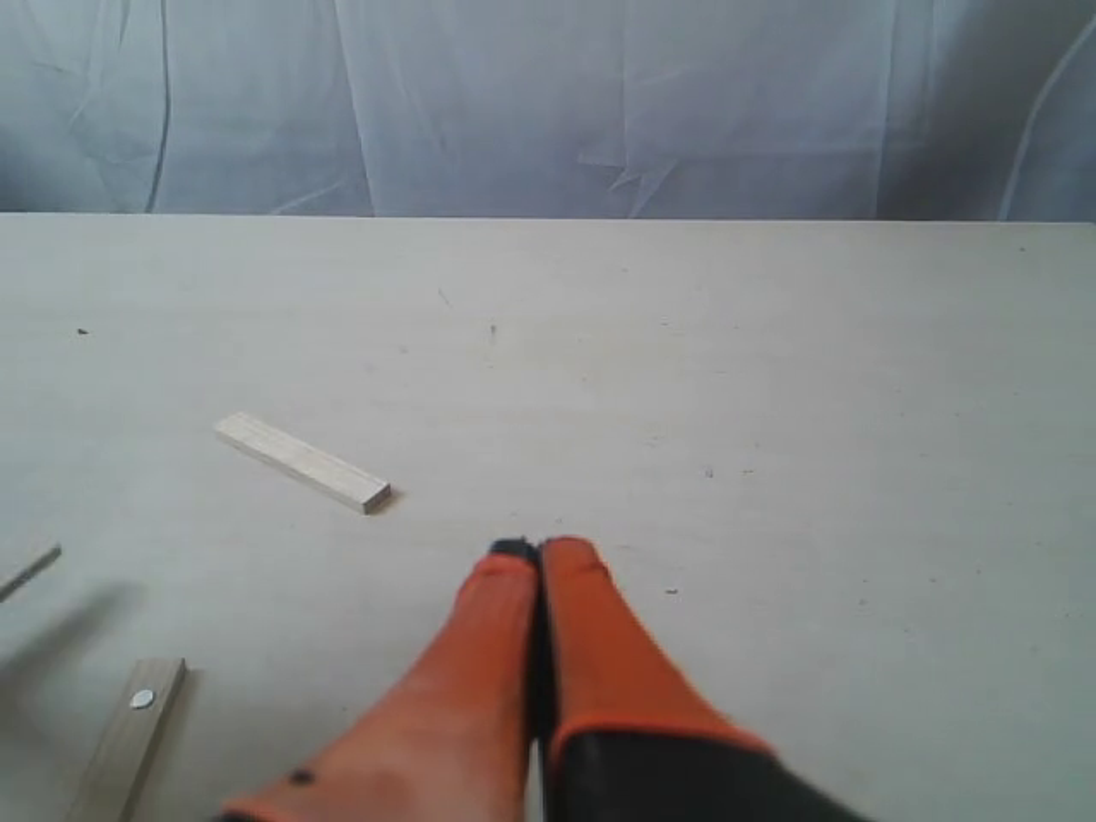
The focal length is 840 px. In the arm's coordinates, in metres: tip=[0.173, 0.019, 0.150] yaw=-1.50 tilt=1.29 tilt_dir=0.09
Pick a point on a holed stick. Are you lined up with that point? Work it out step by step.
Holed stick: pixel (129, 726)
Where the gripper would land, going straight down: below the picture
Error right in the picture ~ -0.155 m
Error up in the picture ~ 0.092 m
Picture right, in the arm's axes = (cos(yaw), sin(yaw)) = (cos(-1.50), sin(-1.50)) = (0.071, -0.997)
Picture up, in the arm's axes = (-sin(yaw), cos(yaw)) = (0.997, 0.071)
Move = error right * picture right + error up * picture up = -0.155 * (0.071, -0.997) + 0.092 * (0.997, 0.071) = (0.081, 0.161) m
Target = tip + move = (0.173, 0.019) + (0.081, 0.161) = (0.254, 0.180) m
Length of the move = sqrt(0.081**2 + 0.161**2) = 0.180 m
Lined up (within 0.02 m)? 0.180 >= 0.02, so no
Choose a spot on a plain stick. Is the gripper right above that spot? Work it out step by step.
Plain stick: pixel (303, 459)
Where the gripper would land, going straight down: below the picture
Error right in the picture ~ -0.125 m
Error up in the picture ~ 0.231 m
Picture right, in the arm's axes = (cos(yaw), sin(yaw)) = (cos(-1.50), sin(-1.50)) = (0.071, -0.997)
Picture up, in the arm's axes = (-sin(yaw), cos(yaw)) = (0.997, 0.071)
Move = error right * picture right + error up * picture up = -0.125 * (0.071, -0.997) + 0.231 * (0.997, 0.071) = (0.221, 0.141) m
Target = tip + move = (0.173, 0.019) + (0.221, 0.141) = (0.394, 0.160) m
Length of the move = sqrt(0.221**2 + 0.141**2) = 0.262 m
Lined up (within 0.02 m)? 0.262 >= 0.02, so no
